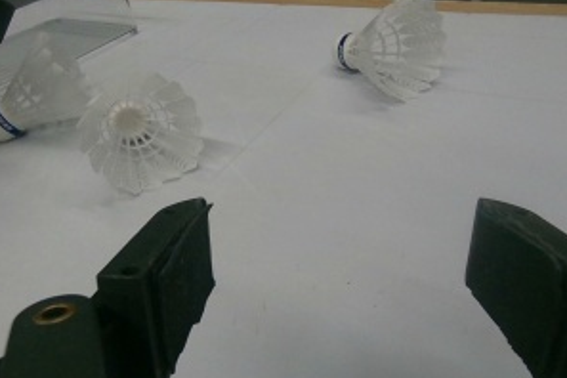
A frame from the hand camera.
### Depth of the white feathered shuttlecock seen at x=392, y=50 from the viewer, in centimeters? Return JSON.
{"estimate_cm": 27.9}

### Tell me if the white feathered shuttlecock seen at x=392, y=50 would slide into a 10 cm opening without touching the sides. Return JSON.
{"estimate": true}

